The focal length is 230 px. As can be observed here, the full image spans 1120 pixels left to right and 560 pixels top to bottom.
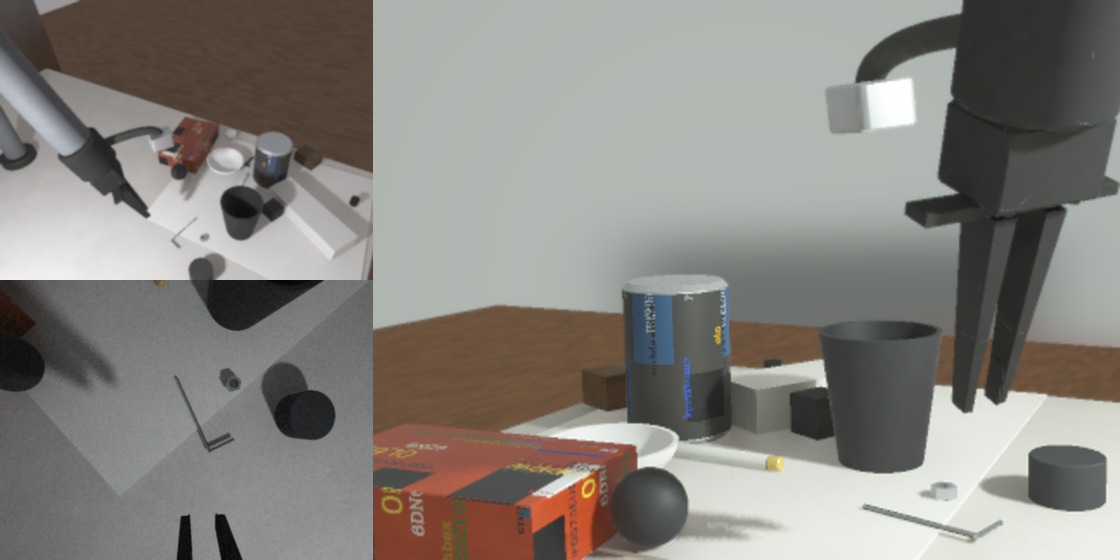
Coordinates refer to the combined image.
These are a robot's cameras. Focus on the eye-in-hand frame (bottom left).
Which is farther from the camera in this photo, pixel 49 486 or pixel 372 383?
pixel 372 383

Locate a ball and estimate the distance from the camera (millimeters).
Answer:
[19, 364], 157 millimeters

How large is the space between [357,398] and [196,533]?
0.202 metres

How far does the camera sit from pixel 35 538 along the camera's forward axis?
19.0 cm

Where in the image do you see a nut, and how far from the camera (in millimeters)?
(235, 380), 206 millimeters

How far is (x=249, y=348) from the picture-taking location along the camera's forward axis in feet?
0.698

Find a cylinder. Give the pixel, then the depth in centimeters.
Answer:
(305, 415), 19.3 centimeters

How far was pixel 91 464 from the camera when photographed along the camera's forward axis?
194mm

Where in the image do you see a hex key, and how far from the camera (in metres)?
(197, 423), 0.203 metres

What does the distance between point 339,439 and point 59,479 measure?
25.9 cm

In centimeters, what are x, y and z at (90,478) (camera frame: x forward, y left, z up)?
(19.6, 8.1, -5.0)

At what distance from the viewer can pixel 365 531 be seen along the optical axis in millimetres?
226

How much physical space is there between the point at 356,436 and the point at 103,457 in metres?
0.239

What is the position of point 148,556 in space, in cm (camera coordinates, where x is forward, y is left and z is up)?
(20.1, 3.3, -11.8)

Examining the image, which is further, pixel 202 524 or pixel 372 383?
pixel 372 383

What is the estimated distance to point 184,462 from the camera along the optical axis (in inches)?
8.12

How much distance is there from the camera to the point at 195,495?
20.7 cm

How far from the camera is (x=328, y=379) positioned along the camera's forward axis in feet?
0.735

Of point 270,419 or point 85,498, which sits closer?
point 85,498

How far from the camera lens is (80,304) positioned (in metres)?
0.196

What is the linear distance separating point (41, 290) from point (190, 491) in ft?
0.697
